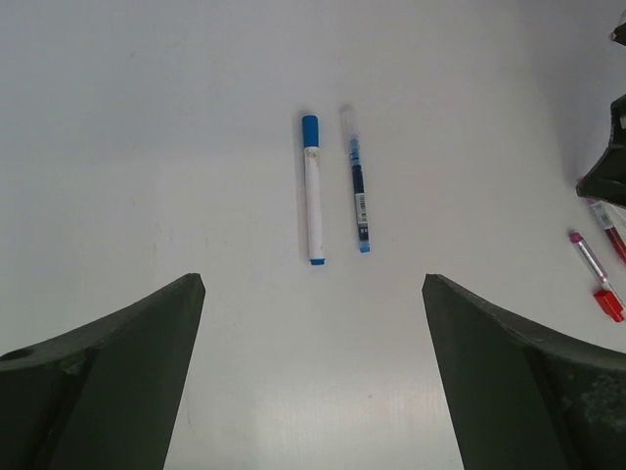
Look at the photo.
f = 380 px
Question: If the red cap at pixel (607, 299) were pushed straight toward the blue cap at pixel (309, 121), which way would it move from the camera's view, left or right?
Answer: Left

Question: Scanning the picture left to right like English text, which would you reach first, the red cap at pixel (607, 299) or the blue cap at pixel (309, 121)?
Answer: The blue cap

